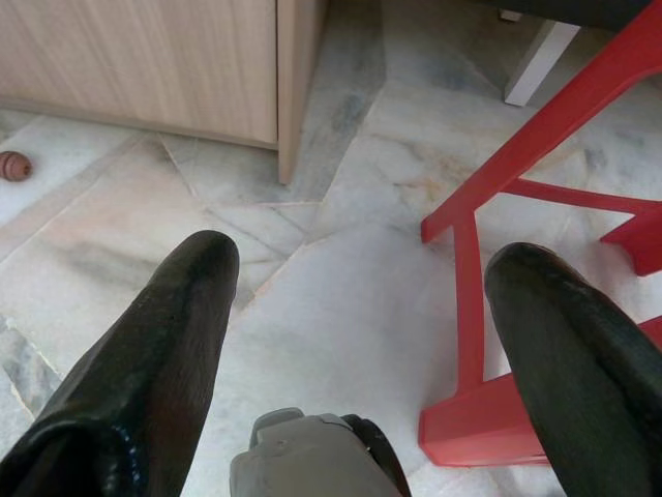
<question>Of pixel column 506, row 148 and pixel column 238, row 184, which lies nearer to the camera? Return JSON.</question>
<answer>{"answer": "pixel column 506, row 148"}</answer>
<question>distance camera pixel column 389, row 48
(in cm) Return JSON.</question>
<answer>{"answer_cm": 80.9}</answer>
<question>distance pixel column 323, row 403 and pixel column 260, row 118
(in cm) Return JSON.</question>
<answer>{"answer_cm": 35.5}</answer>
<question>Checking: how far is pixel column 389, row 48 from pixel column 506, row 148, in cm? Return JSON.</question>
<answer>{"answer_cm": 46.7}</answer>
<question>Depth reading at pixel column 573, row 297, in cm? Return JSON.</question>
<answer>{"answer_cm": 7.3}</answer>
